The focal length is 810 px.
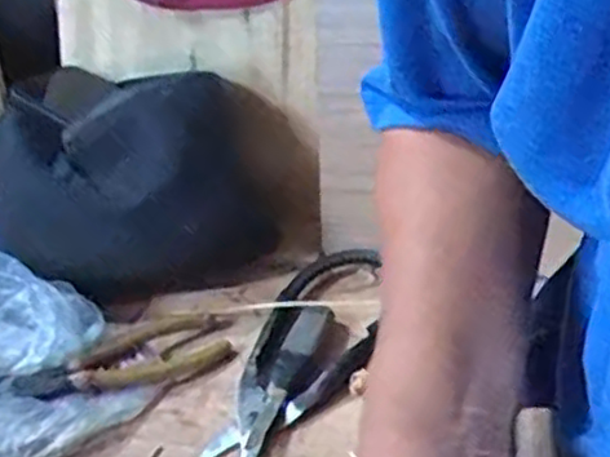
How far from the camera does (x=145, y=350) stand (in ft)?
2.032

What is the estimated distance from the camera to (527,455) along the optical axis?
0.288 metres

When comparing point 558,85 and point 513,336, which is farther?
point 513,336

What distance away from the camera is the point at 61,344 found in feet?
1.922

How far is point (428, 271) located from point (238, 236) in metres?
0.449

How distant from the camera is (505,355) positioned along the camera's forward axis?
0.313 m

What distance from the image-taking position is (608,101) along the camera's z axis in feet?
0.816

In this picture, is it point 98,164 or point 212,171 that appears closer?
point 98,164

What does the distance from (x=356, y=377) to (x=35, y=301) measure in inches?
9.23

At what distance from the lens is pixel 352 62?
2.090ft

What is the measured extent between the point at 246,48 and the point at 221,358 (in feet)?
0.877

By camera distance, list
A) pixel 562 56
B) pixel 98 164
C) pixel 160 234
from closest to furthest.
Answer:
pixel 562 56 → pixel 98 164 → pixel 160 234

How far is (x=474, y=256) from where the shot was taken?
1.083ft

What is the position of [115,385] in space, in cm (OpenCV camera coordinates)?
(-13.3, 11.0, 58.7)

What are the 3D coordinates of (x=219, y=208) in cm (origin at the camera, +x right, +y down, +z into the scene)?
(-7.7, -1.8, 73.4)

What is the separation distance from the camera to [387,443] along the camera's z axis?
0.280 meters

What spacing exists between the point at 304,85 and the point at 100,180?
0.627ft

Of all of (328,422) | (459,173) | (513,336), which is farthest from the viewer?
(328,422)

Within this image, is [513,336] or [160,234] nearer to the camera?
[513,336]

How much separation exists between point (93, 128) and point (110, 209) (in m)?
0.069

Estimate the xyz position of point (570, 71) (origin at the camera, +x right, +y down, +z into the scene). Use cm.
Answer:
(8.4, -5.0, 25.2)

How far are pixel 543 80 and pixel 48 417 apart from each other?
425 mm

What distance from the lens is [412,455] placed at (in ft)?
0.888
